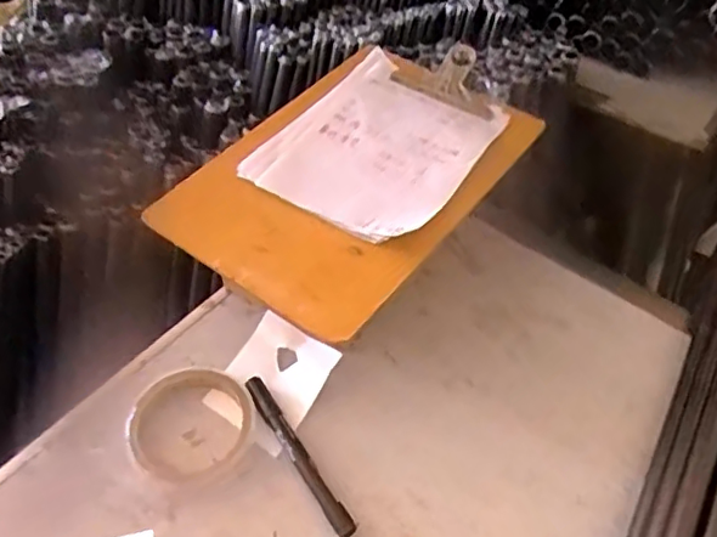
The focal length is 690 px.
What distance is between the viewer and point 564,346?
0.568m

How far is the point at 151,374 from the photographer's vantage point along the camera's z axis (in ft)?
1.788

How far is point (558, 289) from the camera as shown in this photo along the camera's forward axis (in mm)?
599

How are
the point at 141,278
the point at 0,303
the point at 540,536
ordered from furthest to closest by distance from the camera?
the point at 141,278, the point at 0,303, the point at 540,536

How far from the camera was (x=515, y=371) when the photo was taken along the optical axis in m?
0.559

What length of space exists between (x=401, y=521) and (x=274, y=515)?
0.292ft

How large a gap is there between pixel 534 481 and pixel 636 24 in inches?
22.07

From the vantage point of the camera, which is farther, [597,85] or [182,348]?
[597,85]

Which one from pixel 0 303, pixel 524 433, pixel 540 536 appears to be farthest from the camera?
pixel 0 303

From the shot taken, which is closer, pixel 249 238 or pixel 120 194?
pixel 249 238

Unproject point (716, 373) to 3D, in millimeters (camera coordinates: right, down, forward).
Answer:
(261, 77, 502)

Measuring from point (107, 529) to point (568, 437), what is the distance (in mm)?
336

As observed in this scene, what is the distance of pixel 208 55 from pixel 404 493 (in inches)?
26.96

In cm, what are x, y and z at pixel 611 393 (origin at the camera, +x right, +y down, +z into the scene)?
(19.8, 9.7, 53.8)

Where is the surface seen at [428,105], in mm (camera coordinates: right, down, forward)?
(60, -141, 596)

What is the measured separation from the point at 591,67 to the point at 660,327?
347 millimetres

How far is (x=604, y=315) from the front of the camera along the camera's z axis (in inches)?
22.85

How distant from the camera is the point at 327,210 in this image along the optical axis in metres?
0.506

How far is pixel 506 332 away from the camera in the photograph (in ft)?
1.898

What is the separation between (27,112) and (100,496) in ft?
1.775

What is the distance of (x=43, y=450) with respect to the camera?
20.00 inches

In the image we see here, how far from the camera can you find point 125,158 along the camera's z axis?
800 mm
